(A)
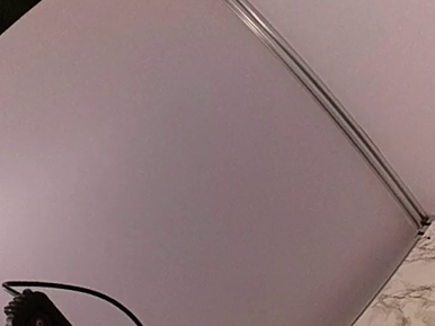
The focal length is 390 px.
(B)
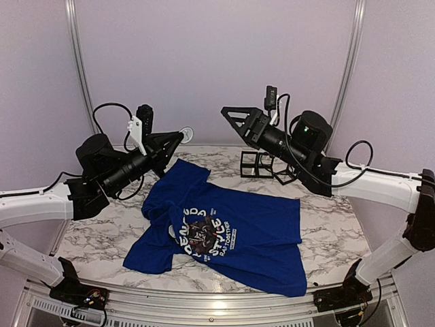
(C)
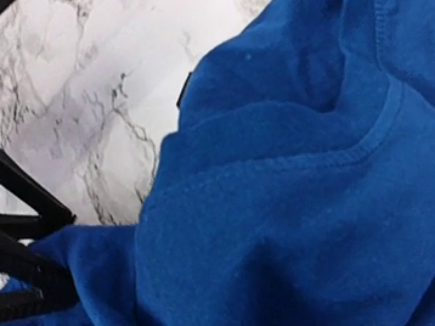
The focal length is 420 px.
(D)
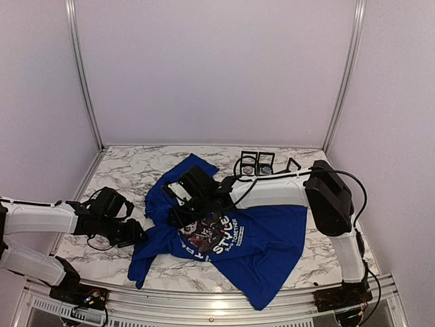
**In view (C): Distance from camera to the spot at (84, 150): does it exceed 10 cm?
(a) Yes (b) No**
a

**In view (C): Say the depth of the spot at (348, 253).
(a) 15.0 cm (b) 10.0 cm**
b

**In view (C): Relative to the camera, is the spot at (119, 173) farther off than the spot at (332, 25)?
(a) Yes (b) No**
a

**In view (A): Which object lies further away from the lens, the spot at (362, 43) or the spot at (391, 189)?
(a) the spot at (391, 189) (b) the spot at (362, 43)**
a

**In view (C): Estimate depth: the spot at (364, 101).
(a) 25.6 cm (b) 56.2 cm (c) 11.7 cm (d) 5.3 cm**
c

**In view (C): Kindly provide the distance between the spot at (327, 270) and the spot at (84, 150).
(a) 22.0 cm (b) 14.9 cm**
b

